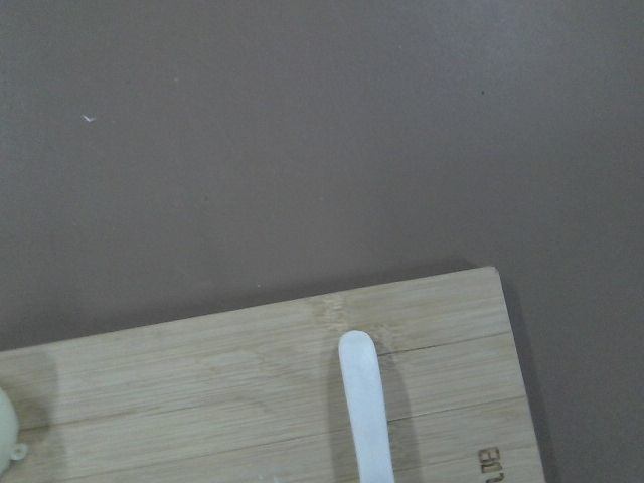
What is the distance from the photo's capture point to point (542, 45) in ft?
0.89

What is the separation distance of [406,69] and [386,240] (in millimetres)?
100

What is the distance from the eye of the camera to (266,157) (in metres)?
0.26

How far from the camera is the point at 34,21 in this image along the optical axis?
10.56 inches

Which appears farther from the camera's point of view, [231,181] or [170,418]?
[231,181]

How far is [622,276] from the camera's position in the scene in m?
0.25

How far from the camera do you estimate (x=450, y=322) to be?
0.23 m

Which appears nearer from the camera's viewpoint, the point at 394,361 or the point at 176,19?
the point at 394,361

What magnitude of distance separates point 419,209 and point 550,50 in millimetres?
124

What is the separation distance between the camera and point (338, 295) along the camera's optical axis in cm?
23.2

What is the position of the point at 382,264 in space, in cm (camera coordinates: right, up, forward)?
(3.2, -1.1, 25.0)

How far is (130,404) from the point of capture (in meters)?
0.22

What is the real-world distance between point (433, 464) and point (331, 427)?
50 mm

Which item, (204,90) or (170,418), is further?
(204,90)

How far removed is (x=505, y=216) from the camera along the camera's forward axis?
0.26 m

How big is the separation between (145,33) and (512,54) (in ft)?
0.69

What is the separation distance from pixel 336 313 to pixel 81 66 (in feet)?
0.66

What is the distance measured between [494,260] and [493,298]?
0.03 metres

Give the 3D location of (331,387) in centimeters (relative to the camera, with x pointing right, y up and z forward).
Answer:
(0.4, -6.9, 22.5)

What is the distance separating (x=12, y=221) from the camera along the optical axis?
0.822 ft

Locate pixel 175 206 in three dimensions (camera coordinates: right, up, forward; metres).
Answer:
(-0.079, 0.020, 0.253)
